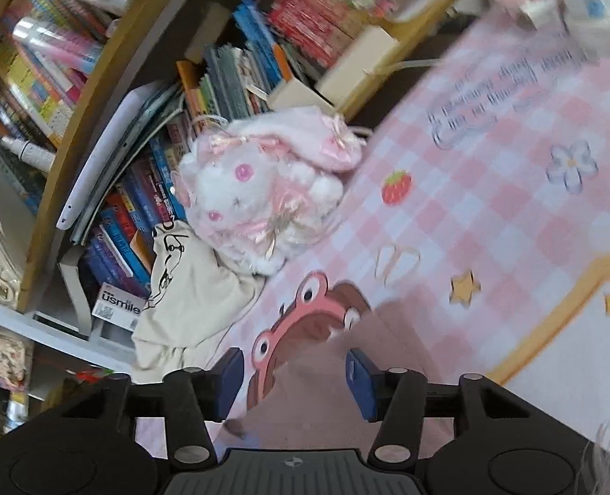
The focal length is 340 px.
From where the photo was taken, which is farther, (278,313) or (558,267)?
(278,313)

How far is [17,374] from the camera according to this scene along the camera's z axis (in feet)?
1.627

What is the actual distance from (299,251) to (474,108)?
0.822 ft

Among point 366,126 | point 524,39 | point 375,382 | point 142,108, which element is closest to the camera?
point 375,382

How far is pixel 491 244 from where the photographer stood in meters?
0.218

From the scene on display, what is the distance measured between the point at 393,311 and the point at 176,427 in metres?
0.219

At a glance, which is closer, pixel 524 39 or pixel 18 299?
pixel 524 39

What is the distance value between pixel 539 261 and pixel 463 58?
0.882 ft

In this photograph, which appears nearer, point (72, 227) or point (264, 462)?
point (264, 462)

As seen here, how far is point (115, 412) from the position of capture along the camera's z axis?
6.4cm

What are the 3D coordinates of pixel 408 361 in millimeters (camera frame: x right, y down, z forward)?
(74, 79, 224)

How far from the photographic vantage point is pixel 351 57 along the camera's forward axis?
38.4cm

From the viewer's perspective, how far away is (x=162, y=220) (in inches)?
19.79

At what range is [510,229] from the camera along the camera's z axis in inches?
8.21

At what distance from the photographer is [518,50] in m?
0.255

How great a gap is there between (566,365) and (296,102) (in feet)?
1.260

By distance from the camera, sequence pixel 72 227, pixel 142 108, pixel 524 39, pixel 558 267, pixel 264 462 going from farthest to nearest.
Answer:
pixel 72 227 > pixel 142 108 > pixel 524 39 > pixel 558 267 > pixel 264 462

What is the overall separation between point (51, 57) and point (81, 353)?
510 mm

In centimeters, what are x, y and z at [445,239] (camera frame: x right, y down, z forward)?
(11.0, -0.8, 25.3)

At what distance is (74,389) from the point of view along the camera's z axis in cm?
63.2

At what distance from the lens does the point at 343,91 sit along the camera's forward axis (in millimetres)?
398

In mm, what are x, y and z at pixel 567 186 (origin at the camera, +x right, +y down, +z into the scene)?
(180, -45, 181)

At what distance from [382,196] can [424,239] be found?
0.273ft
